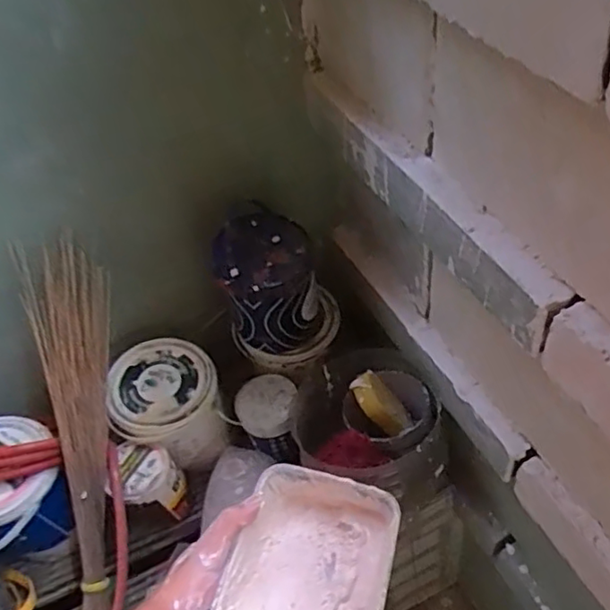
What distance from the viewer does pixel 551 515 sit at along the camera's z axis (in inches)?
27.99

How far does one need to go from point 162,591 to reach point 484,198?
1.672ft

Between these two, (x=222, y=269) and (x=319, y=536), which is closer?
(x=319, y=536)

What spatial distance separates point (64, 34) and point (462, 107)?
49.6cm

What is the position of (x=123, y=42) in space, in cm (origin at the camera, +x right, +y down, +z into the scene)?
(-21.7, -31.8, 88.3)

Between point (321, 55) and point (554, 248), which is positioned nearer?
point (554, 248)

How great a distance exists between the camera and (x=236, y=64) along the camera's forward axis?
949 mm

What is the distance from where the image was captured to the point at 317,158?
41.46 inches

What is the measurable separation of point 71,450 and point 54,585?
0.275m

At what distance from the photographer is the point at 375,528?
0.450 metres

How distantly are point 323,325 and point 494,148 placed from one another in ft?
1.523

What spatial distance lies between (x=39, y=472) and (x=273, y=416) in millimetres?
345

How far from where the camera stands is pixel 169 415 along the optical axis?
3.198ft

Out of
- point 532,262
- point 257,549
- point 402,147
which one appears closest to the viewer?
point 257,549

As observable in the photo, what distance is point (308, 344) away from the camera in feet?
3.357

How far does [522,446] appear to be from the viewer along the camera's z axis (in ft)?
2.516

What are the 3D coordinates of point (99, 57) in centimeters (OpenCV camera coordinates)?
(-24.9, -30.2, 89.4)

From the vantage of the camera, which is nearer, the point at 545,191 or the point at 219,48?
the point at 545,191

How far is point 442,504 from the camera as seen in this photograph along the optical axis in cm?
102.7

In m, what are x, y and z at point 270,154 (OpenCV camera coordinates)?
(-0.045, -0.233, 1.062)

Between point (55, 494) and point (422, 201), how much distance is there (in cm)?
67.3

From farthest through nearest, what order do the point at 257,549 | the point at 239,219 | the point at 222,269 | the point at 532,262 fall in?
1. the point at 239,219
2. the point at 222,269
3. the point at 532,262
4. the point at 257,549

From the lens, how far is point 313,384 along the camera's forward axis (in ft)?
3.188
